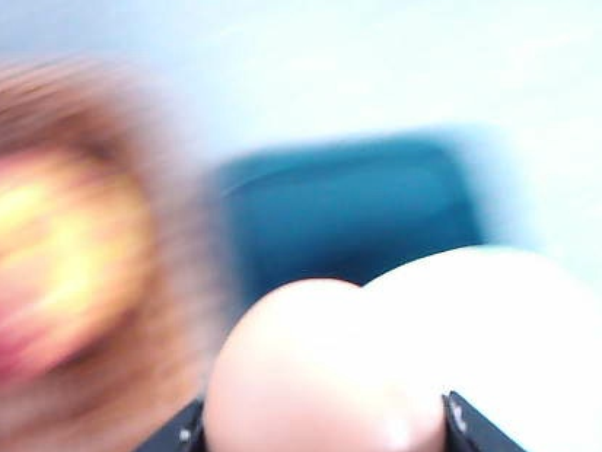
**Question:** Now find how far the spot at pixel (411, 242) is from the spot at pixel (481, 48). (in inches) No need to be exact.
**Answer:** 6 inches

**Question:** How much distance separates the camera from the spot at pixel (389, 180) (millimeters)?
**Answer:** 373 millimeters

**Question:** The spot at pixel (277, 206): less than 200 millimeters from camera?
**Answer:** nope

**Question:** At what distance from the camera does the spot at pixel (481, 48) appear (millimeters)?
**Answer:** 436 millimeters

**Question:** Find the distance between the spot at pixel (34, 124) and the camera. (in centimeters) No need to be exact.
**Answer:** 26 centimeters

